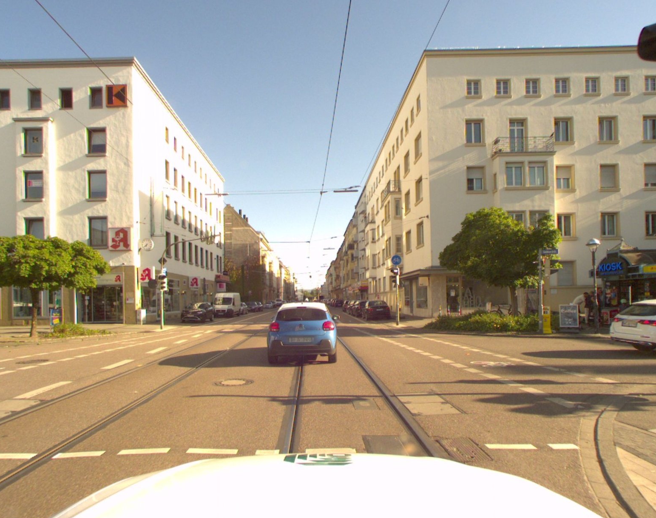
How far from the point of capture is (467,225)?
67.9ft

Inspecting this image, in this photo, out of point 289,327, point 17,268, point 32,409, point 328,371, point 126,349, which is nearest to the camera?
point 32,409

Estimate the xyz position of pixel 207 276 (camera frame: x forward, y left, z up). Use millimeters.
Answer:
(46331, 13743, -2057)

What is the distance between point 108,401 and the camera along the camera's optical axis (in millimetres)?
6289

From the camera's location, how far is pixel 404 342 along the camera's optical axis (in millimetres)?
14691

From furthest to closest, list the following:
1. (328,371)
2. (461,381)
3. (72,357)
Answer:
(72,357) > (328,371) > (461,381)

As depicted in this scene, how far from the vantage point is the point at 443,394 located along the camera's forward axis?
6.42m

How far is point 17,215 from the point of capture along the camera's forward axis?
89.1 feet

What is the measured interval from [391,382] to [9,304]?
2985 cm

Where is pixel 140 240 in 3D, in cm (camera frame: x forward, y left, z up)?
(2858, 1317, 124)

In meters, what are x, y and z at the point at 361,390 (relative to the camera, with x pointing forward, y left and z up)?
(6.82, -0.56, -2.20)

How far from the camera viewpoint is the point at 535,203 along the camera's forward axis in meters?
27.8

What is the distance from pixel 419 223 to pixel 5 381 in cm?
2719

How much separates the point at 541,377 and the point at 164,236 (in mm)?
28224

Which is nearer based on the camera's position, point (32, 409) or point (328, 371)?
point (32, 409)

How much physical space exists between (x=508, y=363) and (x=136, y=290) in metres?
24.7

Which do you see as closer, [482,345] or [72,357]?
[72,357]

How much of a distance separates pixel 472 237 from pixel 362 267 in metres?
42.2

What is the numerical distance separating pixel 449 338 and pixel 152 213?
23948 millimetres

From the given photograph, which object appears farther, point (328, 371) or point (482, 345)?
point (482, 345)

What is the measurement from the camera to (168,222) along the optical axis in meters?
34.4

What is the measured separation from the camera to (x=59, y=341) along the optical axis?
17391 mm

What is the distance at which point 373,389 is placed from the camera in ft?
22.8
